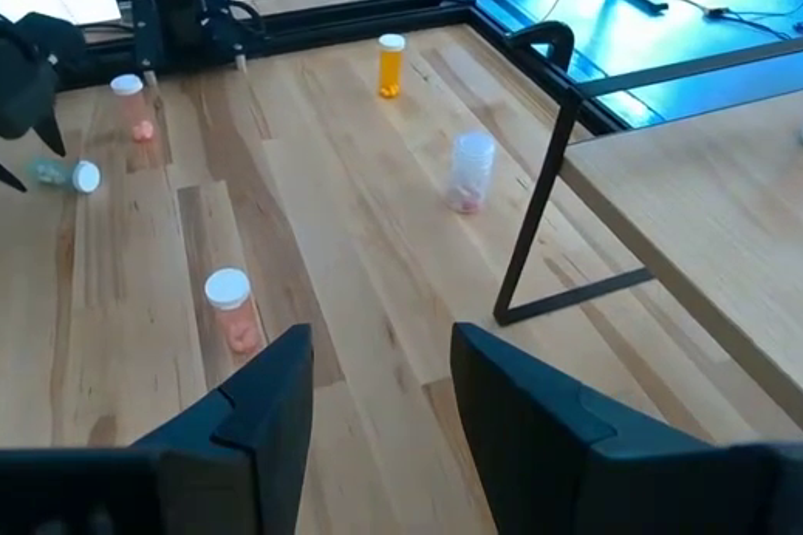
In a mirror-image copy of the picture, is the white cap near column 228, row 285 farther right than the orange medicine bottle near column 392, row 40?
yes
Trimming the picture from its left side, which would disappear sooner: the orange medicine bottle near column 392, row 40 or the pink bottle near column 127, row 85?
the pink bottle
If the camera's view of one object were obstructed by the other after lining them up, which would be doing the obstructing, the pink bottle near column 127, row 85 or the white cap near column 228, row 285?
the white cap
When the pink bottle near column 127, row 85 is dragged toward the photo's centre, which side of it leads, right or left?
right
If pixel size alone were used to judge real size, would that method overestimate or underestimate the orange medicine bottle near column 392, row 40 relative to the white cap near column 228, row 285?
underestimate
